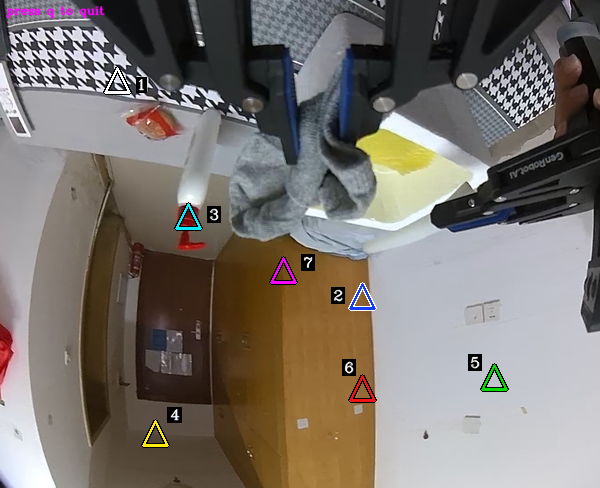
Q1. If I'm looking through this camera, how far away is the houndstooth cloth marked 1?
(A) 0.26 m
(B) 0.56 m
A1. A

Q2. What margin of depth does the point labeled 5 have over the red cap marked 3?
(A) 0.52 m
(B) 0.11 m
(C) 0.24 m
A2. A

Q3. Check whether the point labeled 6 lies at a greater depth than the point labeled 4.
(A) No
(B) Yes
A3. A

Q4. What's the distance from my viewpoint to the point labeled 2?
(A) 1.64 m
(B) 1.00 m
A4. A

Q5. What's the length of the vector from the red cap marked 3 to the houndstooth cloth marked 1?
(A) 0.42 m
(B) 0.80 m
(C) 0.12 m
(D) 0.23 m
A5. D

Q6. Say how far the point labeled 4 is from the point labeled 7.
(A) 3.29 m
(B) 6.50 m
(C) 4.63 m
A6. A

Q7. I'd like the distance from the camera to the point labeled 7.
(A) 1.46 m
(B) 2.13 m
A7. A

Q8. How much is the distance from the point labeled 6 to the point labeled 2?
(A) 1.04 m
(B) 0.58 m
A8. B

